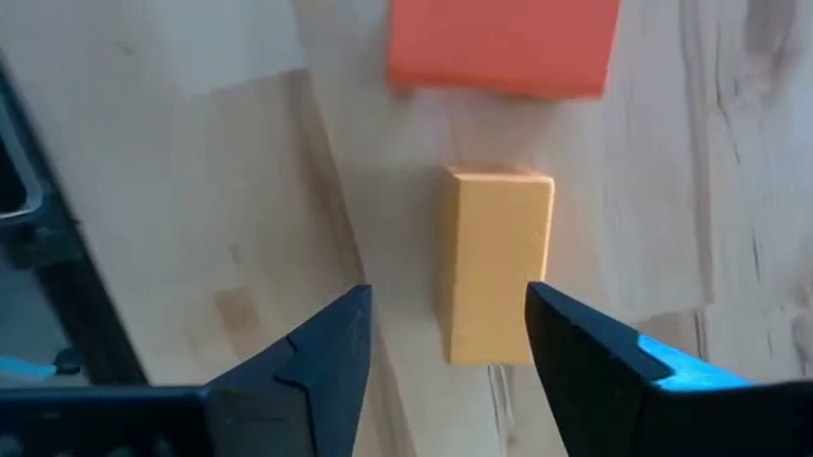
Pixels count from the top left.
If this photo were flipped upside down, would the red block near (502,45) appear below the orange block near (496,259)? yes
With y measured downward from the top of the image, whose center has the higher y number, the red block near (502,45) or the orange block near (496,259)? the orange block
